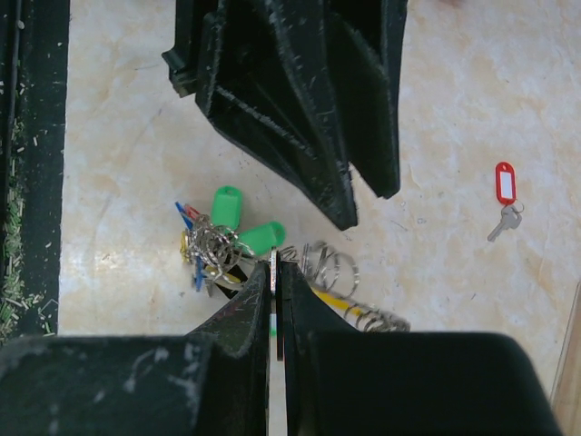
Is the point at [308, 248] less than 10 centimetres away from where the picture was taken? nope
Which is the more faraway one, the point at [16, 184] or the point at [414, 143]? The farther one is the point at [414, 143].
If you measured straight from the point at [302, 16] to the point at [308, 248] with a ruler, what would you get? It comes to 22.3 centimetres.
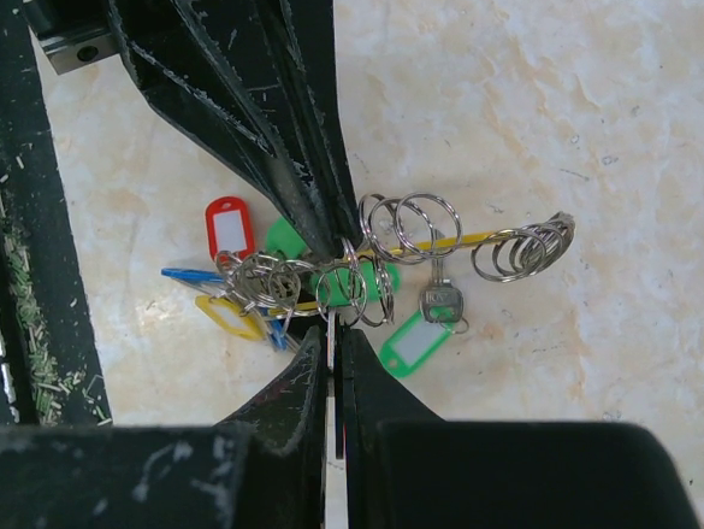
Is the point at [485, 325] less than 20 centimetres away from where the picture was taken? nope
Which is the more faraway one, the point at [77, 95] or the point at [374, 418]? The farther one is the point at [77, 95].
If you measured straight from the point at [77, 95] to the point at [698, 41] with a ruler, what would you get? It comes to 37.9 centimetres.
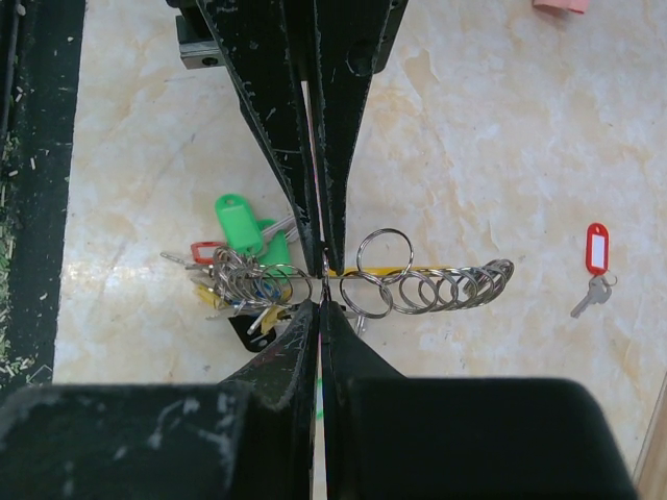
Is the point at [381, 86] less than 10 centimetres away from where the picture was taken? nope
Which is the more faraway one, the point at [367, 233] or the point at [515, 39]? The farther one is the point at [515, 39].
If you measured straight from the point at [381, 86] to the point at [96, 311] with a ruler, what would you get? It comes to 25.7 centimetres.
